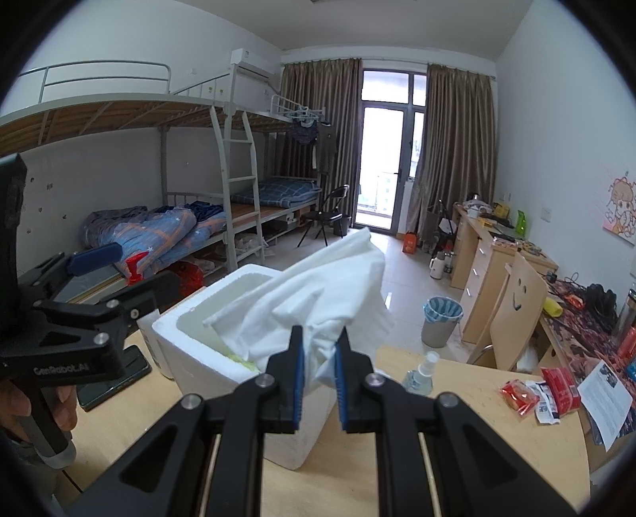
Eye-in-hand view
Do you see a white foam box anywhere?
Yes.

the camera and the white cloth @ (326, 286) less than 0.05 meters apart?
No.

